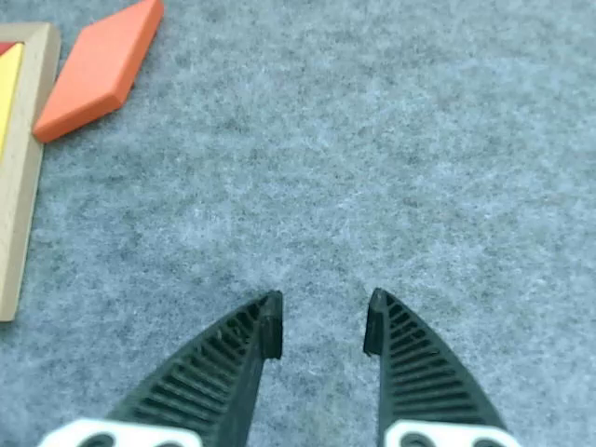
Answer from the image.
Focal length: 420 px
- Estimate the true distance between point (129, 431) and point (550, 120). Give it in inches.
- Best guess: 6.6 inches.
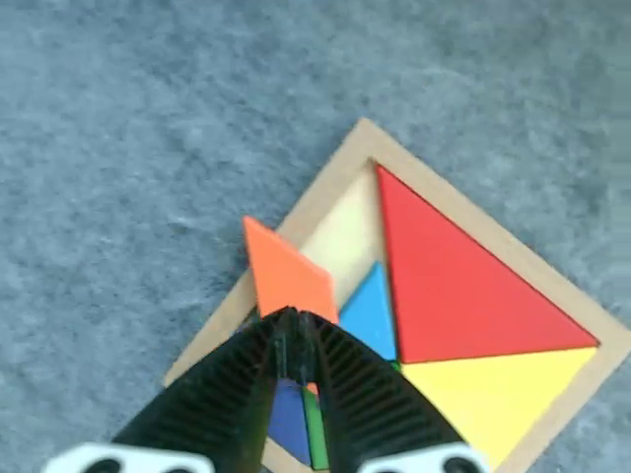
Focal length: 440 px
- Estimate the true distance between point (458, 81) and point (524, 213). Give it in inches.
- Best guess: 2.1 inches.
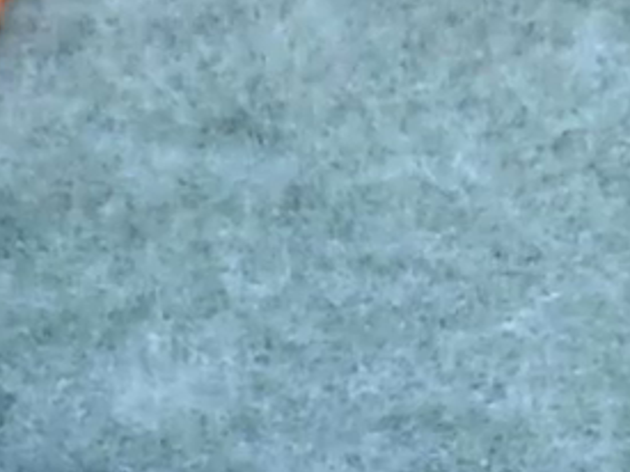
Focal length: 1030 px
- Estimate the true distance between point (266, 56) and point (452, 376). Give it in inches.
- Best guess: 2.4 inches.
